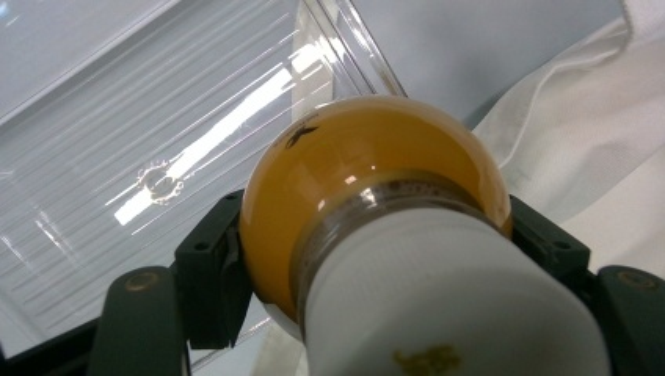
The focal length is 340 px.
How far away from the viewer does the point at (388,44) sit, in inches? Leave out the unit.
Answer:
7.7
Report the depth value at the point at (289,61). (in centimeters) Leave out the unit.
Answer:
19.2
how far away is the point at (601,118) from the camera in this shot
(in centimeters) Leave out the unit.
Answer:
14.0
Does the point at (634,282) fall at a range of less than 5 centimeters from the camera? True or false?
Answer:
False.
